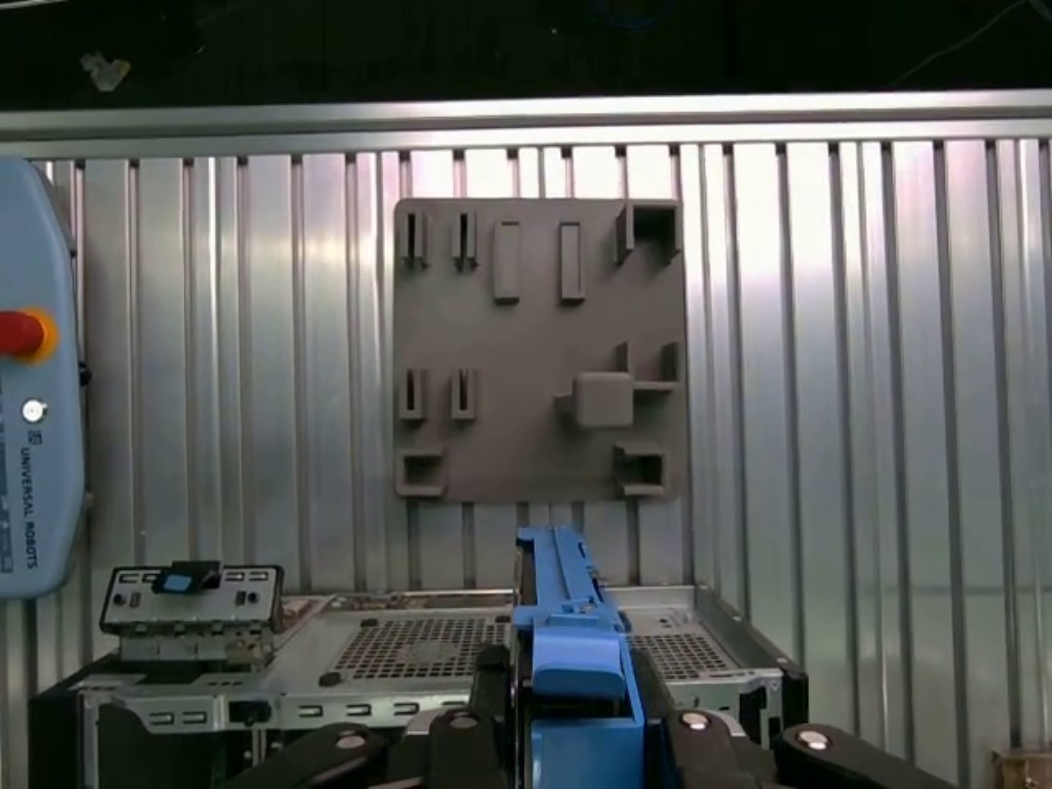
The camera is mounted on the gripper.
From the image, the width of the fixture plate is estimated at 201 mm.
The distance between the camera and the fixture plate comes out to 463 mm.
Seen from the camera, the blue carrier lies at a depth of 130 mm.
